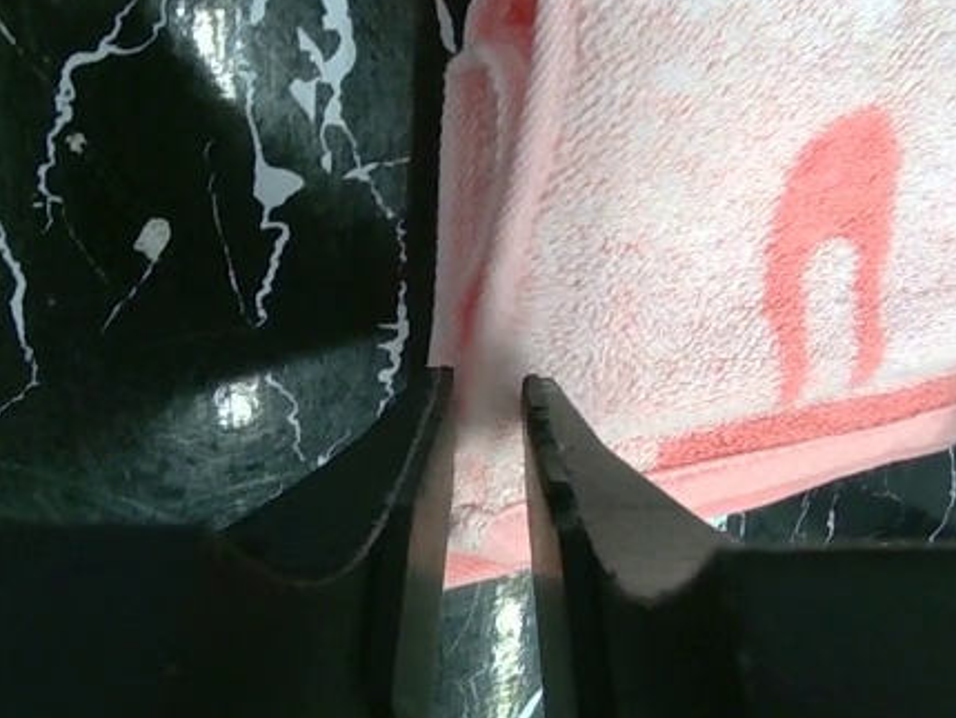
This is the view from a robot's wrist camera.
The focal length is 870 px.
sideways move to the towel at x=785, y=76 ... right by 0.05m
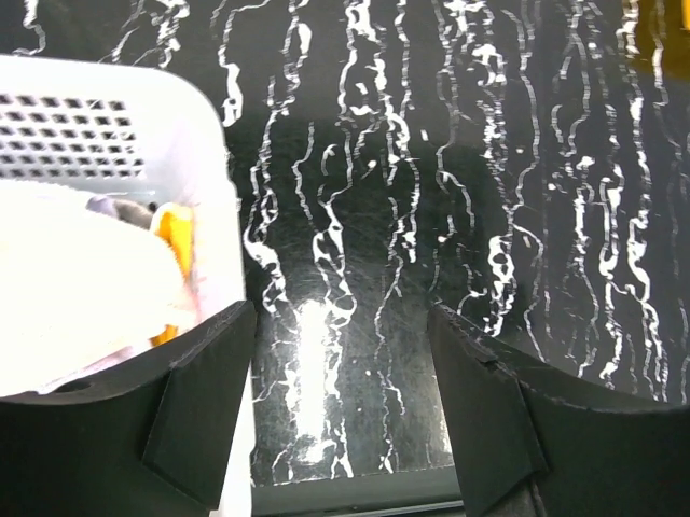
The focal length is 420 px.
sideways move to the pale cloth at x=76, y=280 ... left by 0.15m
